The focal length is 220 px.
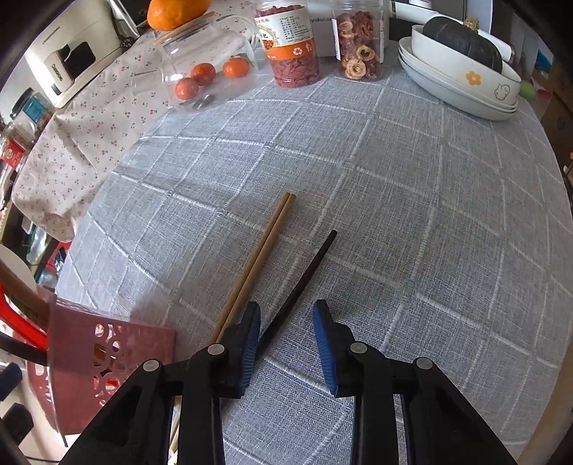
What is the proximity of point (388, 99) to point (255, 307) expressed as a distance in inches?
9.06

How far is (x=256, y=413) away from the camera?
0.108 meters

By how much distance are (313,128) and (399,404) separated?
21.7 cm

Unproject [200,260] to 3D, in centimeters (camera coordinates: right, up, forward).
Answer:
(-6.3, -0.6, 15.0)

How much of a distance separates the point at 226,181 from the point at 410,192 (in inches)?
5.62

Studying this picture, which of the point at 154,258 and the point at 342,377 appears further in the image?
the point at 154,258

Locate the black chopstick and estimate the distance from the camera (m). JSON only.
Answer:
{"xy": [304, 279], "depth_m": 0.128}

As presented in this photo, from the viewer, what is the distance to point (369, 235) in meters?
0.132

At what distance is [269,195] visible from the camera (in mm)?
157

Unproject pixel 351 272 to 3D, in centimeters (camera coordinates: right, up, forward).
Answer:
(3.8, -1.2, 12.7)

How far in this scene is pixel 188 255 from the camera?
6.06 inches

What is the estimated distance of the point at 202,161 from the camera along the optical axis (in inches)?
7.36

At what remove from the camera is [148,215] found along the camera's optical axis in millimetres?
180

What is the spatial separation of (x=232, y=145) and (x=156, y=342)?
0.579 feet

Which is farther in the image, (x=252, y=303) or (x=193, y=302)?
(x=193, y=302)

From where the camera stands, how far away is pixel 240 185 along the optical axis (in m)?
0.166

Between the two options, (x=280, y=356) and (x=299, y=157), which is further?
(x=299, y=157)

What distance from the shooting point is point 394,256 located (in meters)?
0.124

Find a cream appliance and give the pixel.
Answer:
(59, 73)
